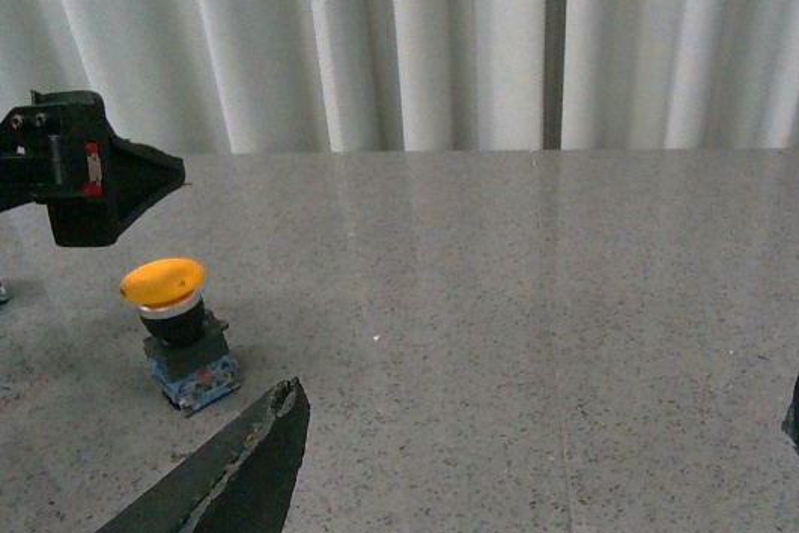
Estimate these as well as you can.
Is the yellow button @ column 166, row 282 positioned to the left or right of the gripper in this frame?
Left
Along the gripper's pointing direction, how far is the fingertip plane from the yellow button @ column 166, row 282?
Roughly 167 mm
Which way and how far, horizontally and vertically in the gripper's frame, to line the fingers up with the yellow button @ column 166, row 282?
Left by 161 mm, then down by 84 mm
